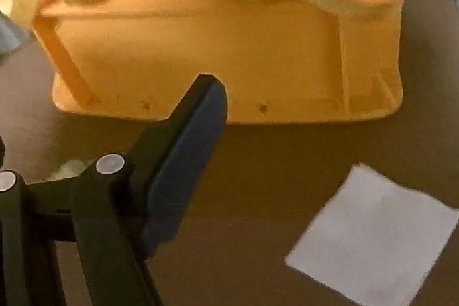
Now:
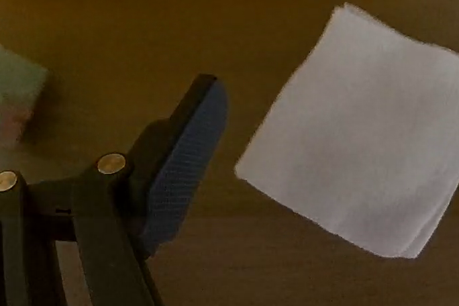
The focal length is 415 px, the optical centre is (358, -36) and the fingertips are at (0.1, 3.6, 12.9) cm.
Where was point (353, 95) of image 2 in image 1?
[365, 220]
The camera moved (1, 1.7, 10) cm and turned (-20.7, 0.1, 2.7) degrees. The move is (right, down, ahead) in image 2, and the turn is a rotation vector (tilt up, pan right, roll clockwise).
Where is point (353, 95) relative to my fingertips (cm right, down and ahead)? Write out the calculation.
In image 1: (365, 220)
Lens distortion: too large to triangulate
Depth ~ 15.3 cm
Right of the camera ~ -0.2 cm
Down from the camera ~ 5.0 cm
Offset = (right, down, depth) - fingertips = (-0.2, 5.0, 15.3) - (0.1, 3.6, 12.9) = (-0.3, 1.4, 2.4) cm
Would closing now pinch that exact spot? no
